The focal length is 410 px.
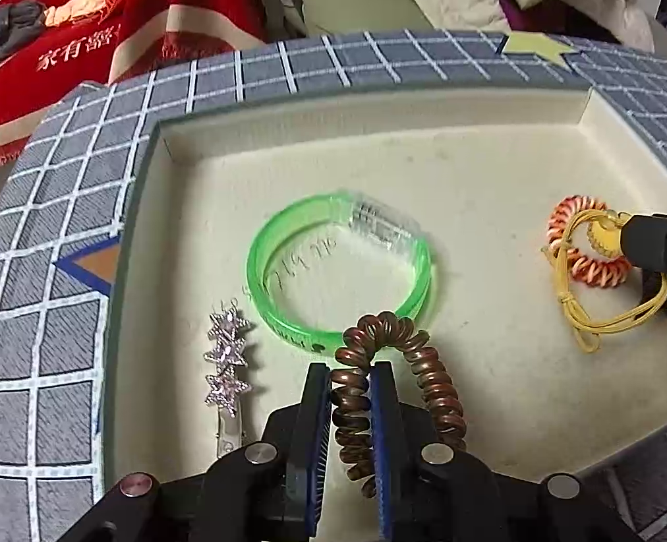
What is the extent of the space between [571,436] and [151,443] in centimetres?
15.7

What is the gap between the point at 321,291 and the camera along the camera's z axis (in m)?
0.17

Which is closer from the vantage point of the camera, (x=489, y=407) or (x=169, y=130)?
(x=489, y=407)

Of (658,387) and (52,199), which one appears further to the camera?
(52,199)

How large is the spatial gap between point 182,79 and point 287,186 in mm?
181

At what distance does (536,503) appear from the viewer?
64mm

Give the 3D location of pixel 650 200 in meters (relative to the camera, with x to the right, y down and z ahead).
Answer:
(0.199, -0.044, 0.196)

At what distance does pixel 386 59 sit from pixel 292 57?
3.10 inches

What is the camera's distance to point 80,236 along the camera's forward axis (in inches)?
7.89

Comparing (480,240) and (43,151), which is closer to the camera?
(480,240)

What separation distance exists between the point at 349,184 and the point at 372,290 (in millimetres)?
67

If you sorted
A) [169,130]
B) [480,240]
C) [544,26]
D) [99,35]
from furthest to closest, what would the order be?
[99,35] → [544,26] → [169,130] → [480,240]

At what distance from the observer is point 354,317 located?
6.42 inches

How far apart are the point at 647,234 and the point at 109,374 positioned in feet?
0.63

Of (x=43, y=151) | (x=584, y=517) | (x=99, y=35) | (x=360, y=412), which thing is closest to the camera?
(x=584, y=517)

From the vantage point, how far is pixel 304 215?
0.614ft

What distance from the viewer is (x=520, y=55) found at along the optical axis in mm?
320

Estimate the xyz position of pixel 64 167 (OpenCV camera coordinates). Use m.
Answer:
(-0.198, -0.075, 0.244)

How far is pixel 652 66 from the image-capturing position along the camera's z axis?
1.149 ft

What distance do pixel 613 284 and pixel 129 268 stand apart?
0.21 metres

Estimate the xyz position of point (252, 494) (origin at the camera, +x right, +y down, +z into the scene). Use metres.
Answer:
(-0.016, 0.043, 0.068)

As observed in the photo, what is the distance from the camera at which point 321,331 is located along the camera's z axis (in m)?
0.15

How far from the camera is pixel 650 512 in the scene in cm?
10.4
